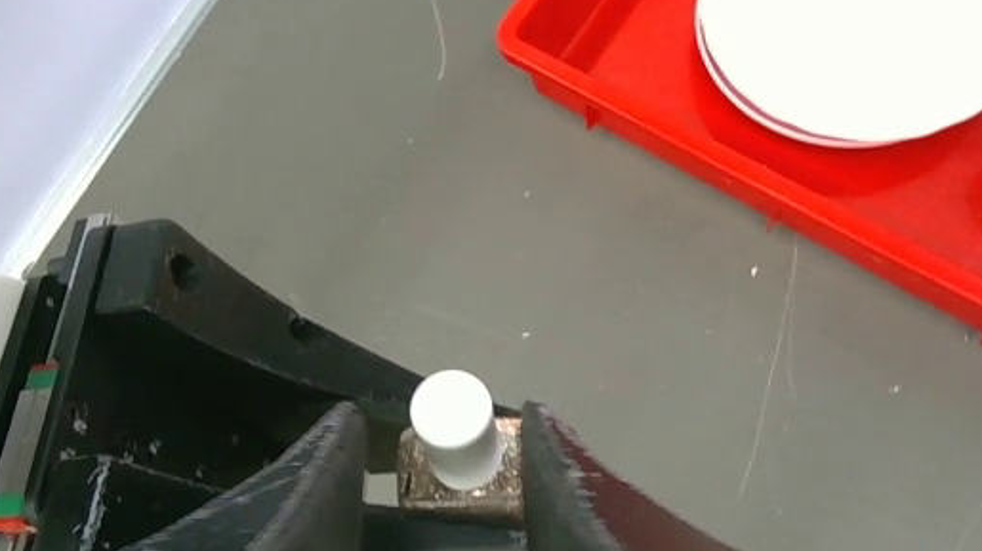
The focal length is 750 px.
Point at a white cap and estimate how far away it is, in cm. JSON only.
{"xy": [450, 403], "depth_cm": 14.1}
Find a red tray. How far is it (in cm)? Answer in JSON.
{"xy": [960, 214], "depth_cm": 48.4}
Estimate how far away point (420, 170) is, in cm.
58.1
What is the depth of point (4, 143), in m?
0.643
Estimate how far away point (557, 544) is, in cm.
8.9
